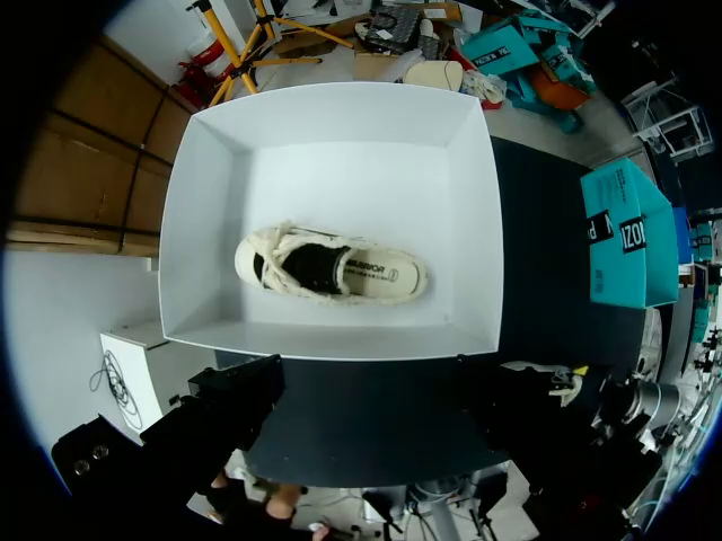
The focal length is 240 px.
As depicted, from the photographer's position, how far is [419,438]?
348mm

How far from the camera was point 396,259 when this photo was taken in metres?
0.31

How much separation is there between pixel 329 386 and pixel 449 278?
0.815 ft

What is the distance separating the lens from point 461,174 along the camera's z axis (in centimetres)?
29.1

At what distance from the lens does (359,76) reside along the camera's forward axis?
1.00 m

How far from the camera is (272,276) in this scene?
27.1 cm

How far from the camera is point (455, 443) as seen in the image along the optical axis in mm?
349

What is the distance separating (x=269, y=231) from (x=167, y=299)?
0.16 m

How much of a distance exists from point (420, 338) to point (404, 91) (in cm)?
29.5

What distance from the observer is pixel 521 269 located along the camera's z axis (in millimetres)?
348

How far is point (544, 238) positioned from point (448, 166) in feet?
0.73

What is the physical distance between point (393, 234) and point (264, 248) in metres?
0.18

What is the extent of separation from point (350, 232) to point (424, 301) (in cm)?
14.9

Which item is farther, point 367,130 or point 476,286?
point 367,130

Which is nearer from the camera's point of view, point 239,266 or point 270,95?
point 270,95

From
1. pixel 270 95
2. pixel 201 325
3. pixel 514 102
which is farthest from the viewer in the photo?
pixel 514 102

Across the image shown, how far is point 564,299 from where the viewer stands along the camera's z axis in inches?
13.76

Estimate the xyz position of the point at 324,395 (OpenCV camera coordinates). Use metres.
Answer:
(-0.070, 0.188, 0.345)

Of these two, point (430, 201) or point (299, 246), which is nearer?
point (299, 246)

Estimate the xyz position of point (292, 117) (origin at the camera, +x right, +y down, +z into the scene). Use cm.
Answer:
(-10.5, -22.1, 26.4)

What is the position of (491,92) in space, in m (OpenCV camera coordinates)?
(0.744, -1.118, 0.970)

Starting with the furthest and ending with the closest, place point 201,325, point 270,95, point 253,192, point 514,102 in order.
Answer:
point 514,102
point 253,192
point 201,325
point 270,95

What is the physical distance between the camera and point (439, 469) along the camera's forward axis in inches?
13.75
